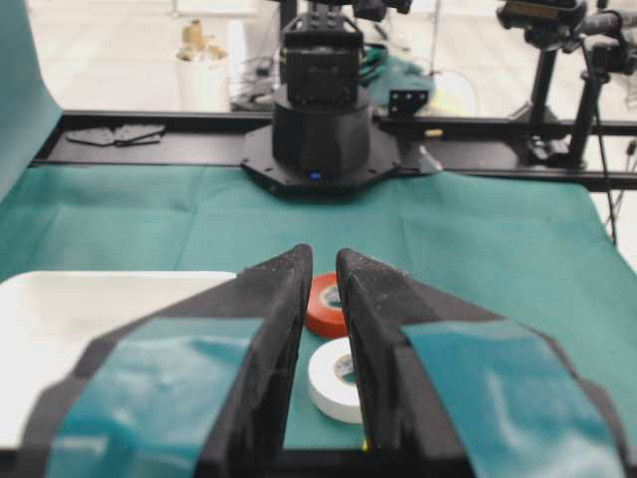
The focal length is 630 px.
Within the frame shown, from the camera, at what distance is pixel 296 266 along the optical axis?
0.459 ft

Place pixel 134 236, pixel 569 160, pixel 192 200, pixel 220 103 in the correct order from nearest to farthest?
pixel 134 236 → pixel 192 200 → pixel 569 160 → pixel 220 103

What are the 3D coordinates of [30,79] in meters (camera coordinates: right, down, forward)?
(-0.347, -0.194, 0.788)

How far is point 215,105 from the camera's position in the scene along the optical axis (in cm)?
256.5

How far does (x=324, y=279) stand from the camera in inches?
23.77

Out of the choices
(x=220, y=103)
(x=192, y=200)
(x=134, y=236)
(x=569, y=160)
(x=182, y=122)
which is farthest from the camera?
(x=220, y=103)

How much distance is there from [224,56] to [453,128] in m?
1.78

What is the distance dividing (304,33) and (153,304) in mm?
356

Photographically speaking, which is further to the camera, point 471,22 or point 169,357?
point 471,22

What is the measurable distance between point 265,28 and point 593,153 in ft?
9.99

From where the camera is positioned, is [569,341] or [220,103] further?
[220,103]

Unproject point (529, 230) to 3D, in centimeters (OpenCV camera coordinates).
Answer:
(25.2, -0.5, 72.2)

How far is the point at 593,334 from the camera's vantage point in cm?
57.0

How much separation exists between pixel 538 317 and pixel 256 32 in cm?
331.6

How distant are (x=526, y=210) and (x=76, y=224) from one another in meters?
0.53

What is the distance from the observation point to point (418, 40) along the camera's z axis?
393.1 centimetres

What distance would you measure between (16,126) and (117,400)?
0.77m

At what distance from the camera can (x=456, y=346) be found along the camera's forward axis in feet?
0.30

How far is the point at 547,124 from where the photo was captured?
930 mm

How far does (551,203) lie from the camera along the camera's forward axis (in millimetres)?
776

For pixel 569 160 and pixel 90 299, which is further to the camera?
pixel 569 160

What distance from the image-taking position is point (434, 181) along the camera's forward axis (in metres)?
0.81

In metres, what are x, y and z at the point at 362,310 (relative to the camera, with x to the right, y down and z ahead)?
(0.011, 0.015, 0.126)
